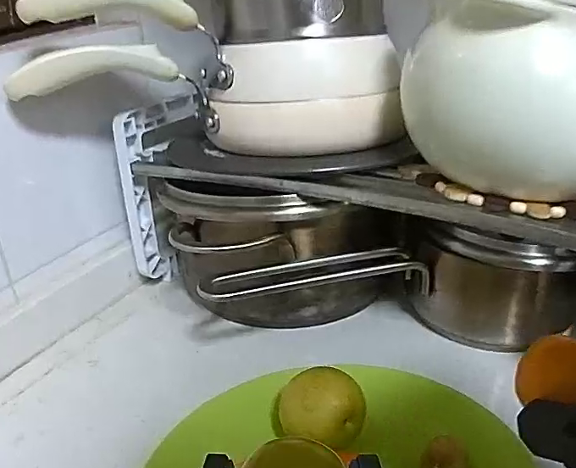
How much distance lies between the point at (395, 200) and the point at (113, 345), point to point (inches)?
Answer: 10.1 inches.
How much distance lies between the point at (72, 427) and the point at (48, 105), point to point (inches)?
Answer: 10.1 inches.
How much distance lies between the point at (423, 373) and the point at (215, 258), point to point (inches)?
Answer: 6.9 inches.
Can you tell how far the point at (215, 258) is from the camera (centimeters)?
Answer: 39.2 centimeters.
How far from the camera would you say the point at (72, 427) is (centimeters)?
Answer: 32.0 centimeters.
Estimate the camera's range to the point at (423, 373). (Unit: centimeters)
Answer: 35.8 centimeters.
